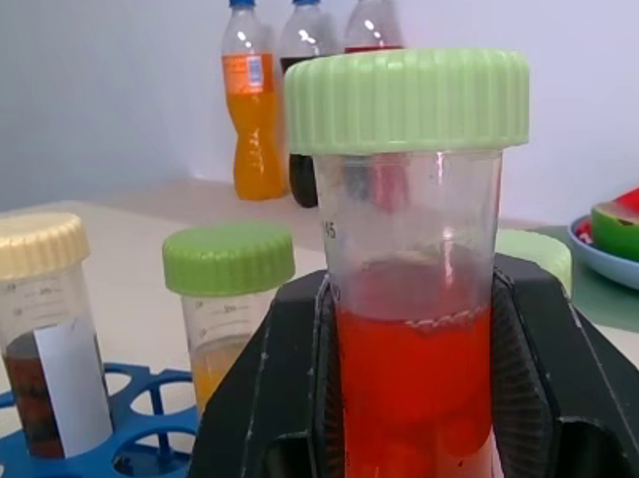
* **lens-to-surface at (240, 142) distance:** 80.1 centimeters
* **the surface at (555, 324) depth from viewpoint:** 7.5 centimeters
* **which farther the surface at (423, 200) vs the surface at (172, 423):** the surface at (172, 423)
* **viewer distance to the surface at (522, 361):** 7.2 centimeters
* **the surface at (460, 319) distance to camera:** 8.0 centimeters
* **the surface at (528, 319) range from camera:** 7.7 centimeters
